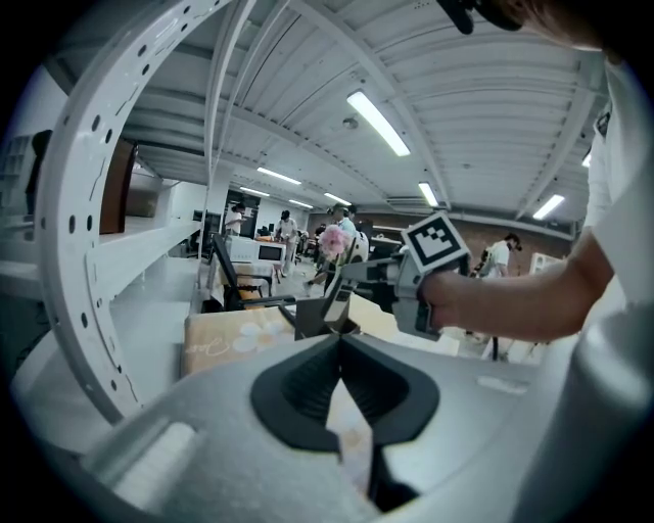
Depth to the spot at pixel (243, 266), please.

Estimated at 1.49m.

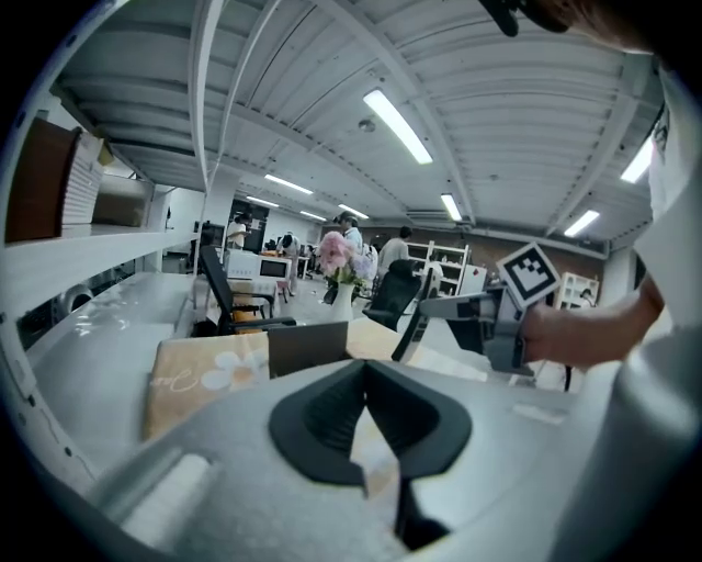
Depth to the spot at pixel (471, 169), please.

Estimated at 2.11m.

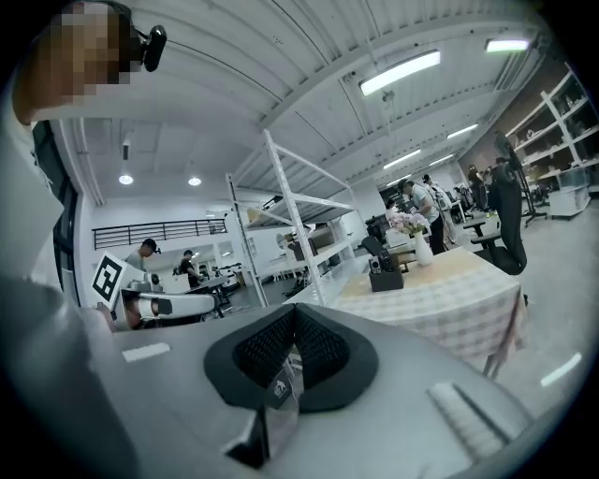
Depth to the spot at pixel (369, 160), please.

Estimated at 3.76m.

